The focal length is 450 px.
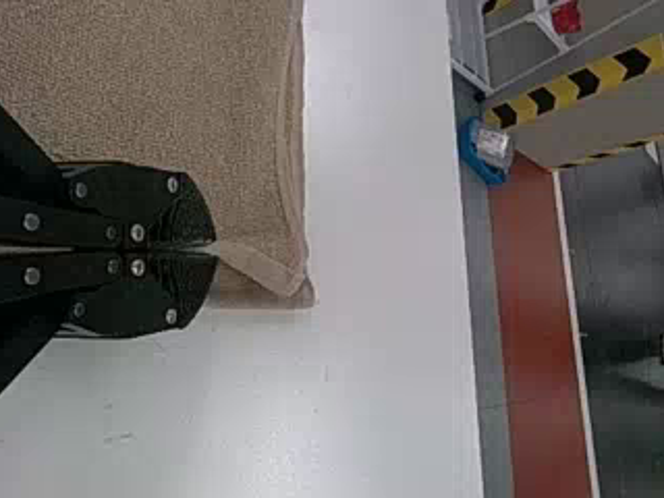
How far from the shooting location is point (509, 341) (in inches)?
78.76

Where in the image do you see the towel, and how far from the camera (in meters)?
(148, 94), 0.222 meters

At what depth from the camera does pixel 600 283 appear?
303.5cm

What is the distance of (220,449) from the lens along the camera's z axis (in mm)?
218

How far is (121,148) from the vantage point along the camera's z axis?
0.211 m

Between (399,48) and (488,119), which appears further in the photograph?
(488,119)

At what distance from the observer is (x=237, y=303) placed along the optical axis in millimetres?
234

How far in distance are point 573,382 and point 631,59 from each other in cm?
167.2

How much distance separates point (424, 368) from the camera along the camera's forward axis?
32.4 cm

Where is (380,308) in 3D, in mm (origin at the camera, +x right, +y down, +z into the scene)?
(34, 40, 308)

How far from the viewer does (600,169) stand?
355.8cm

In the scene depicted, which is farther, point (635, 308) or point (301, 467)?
point (635, 308)

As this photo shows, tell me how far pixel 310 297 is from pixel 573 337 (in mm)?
2720

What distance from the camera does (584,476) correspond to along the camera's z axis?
2.278 metres

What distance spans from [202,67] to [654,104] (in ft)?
7.812

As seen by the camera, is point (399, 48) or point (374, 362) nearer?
point (374, 362)

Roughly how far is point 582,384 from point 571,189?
1294 millimetres

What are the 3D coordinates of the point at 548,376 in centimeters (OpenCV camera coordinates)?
(110.3, 65.0, 220.5)
